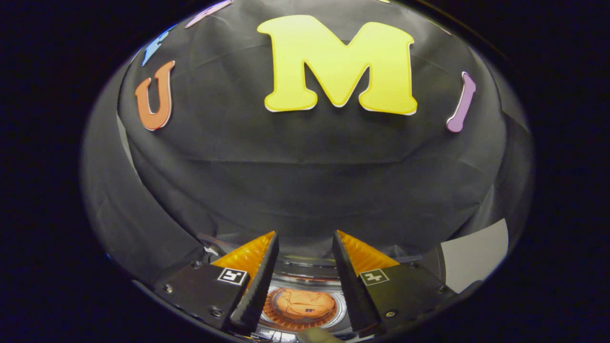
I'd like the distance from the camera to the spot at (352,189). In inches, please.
approx. 20.0 inches
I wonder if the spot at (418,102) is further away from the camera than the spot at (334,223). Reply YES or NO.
NO
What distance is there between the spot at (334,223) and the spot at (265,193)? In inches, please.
approx. 13.9 inches
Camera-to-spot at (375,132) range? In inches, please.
approx. 14.0 inches
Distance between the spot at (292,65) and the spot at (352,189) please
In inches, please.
approx. 18.0 inches
